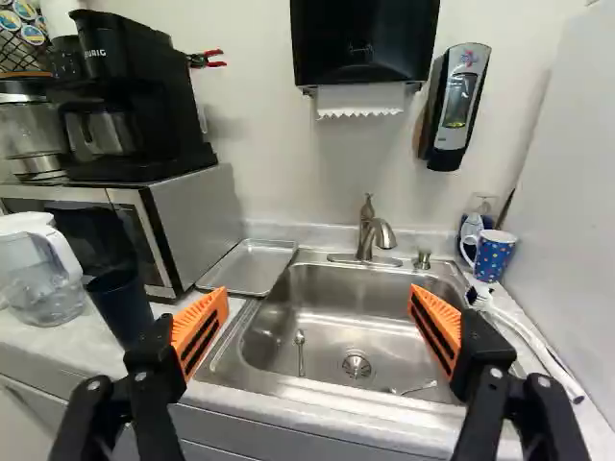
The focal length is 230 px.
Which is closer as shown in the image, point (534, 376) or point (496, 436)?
point (496, 436)

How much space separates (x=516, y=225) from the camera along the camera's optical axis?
0.639 metres

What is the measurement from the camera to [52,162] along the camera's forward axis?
0.598 meters

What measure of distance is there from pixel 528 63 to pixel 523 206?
0.367 metres

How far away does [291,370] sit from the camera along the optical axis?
0.656 meters

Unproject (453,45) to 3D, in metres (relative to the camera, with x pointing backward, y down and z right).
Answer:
(-0.581, -0.505, 0.356)

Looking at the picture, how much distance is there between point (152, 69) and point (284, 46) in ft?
1.208

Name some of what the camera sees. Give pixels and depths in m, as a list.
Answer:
- tray (252, 267): 0.758 m
- blue dotted cup (495, 257): 0.636 m
- fridge (567, 191): 0.477 m
- faucet (366, 230): 0.730 m
- white-handled brush (524, 337): 0.492 m
- sink (282, 331): 0.706 m

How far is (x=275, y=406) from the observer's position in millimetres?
388

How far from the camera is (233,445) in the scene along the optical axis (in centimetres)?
44.5

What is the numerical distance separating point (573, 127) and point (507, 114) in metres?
0.188

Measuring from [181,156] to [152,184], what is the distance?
0.508 feet

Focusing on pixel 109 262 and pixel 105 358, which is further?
pixel 109 262

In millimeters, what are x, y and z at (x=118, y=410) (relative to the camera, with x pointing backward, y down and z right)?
(-104, 79, -92)

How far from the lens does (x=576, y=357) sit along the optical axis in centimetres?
41.7

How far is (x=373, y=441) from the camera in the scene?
1.171ft

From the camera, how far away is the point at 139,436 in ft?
0.267

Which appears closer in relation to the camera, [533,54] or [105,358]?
[105,358]
